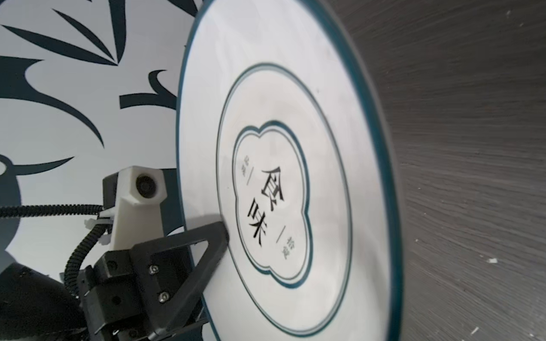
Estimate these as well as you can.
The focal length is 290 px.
measured depth of the surface at column 28, row 152: 506 millimeters
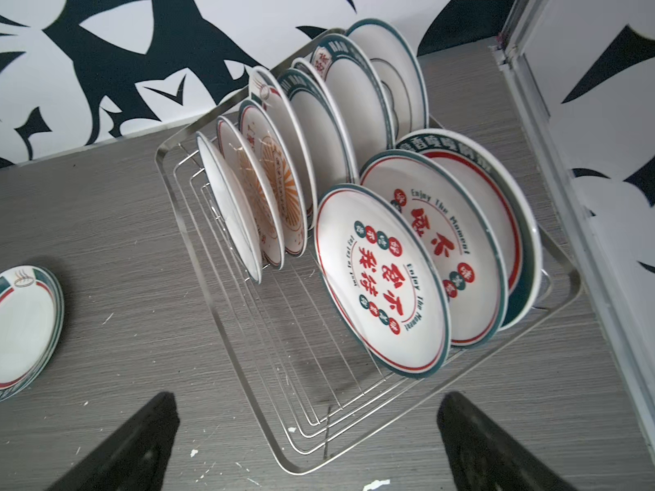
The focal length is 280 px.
measured depth of the surface at column 81, row 206: 493 millimeters
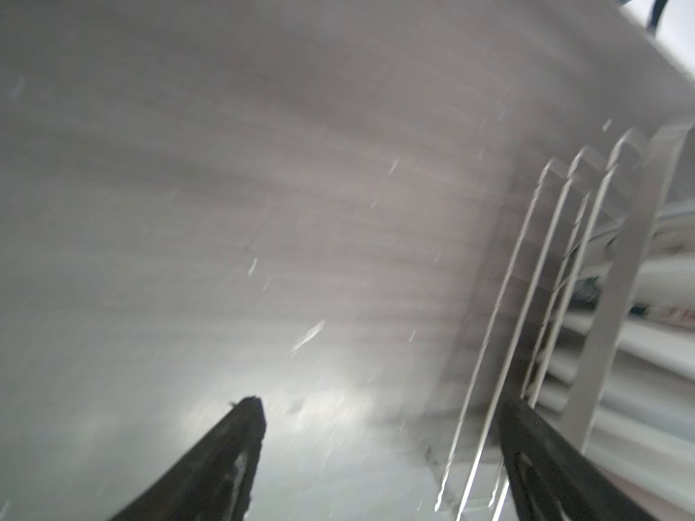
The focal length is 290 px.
measured depth of the surface at column 520, row 474: 73 millimeters
